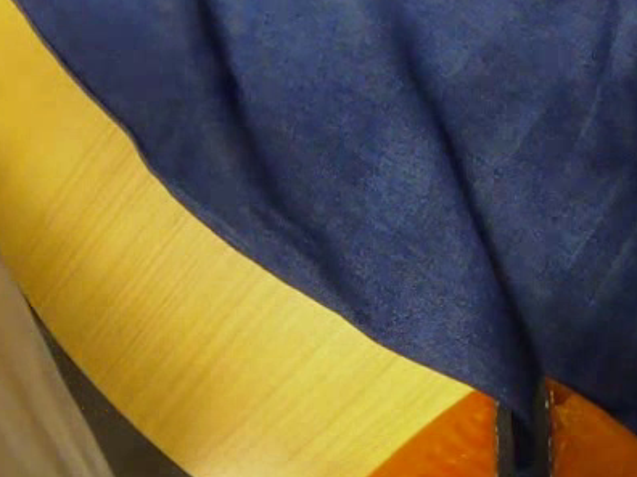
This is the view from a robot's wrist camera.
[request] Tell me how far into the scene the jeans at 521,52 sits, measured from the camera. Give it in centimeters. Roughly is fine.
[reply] 15
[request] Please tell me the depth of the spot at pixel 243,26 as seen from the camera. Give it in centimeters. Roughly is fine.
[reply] 18
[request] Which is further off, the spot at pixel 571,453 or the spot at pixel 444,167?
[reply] spot at pixel 444,167
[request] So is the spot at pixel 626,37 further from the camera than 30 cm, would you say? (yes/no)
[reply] no
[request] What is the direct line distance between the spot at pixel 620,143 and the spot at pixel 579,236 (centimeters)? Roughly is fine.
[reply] 4
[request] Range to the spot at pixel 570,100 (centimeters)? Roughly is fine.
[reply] 14
